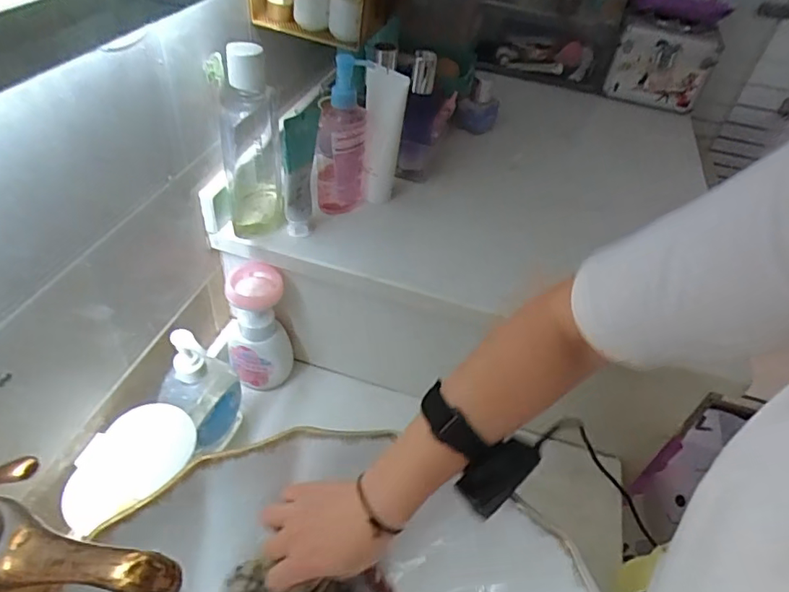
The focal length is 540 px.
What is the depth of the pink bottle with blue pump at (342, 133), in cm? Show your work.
Opposite edges: (347, 52), (335, 214)
Real size ≈ 18.5 cm
Size in pixels = √((347 - 335)² + (214 - 52)²) = 162 px
Distance = focal length · real size / size in pixels = 540 · 18.5 / 162 = 61.7 cm
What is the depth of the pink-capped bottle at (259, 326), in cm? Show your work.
Opposite edges: (248, 262), (266, 390)
Real size ≈ 16.4 cm
Size in pixels = √((266 - 248)² + (390 - 262)²) = 129 px
Distance = focal length · real size / size in pixels = 540 · 16.4 / 129 = 68.7 cm
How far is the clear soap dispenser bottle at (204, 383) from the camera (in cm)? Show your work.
Opposite edges: (170, 333), (239, 424)
Real size ≈ 12.7 cm
Size in pixels = √((239 - 170)² + (424 - 333)²) = 114 px
Distance = focal length · real size / size in pixels = 540 · 12.7 / 114 = 60.2 cm
